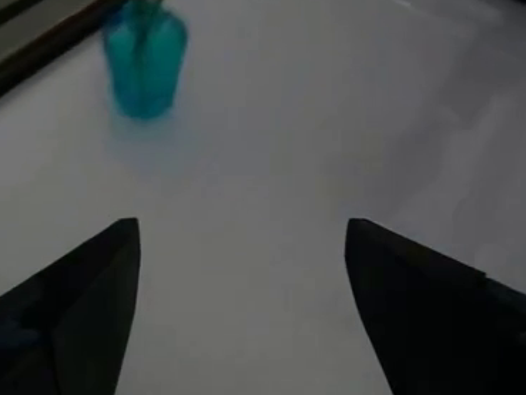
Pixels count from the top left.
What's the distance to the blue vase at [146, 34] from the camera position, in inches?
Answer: 14.0
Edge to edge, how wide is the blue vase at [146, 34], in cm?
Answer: 6.3
